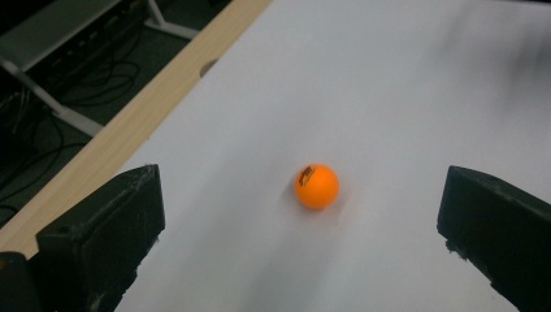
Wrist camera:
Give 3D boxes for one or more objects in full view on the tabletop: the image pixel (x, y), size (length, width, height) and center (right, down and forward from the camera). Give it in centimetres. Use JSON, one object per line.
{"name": "orange ball", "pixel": [316, 186], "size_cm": [3.8, 3.4, 4.3], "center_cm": [3.9, 3.4, 26.1]}

